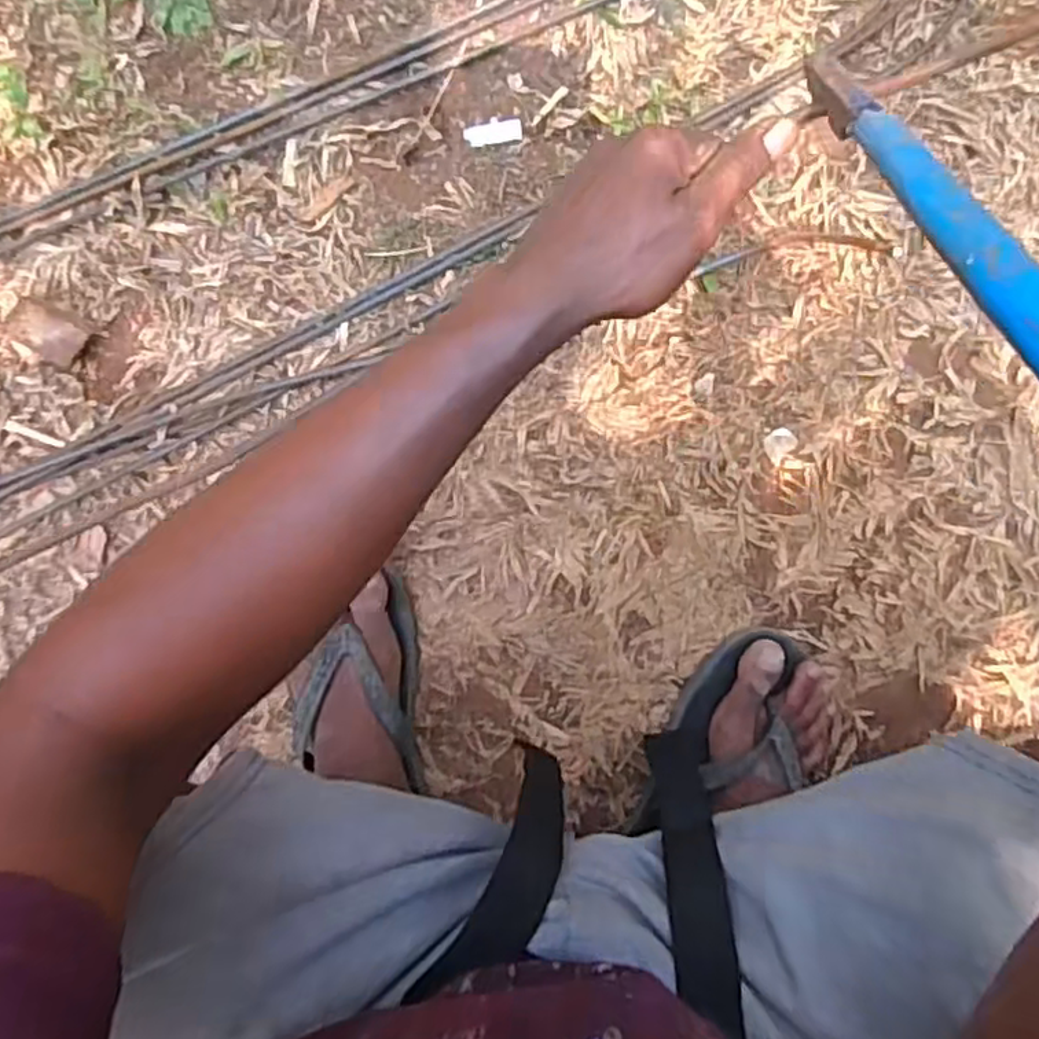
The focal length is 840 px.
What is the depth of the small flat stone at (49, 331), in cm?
71.1
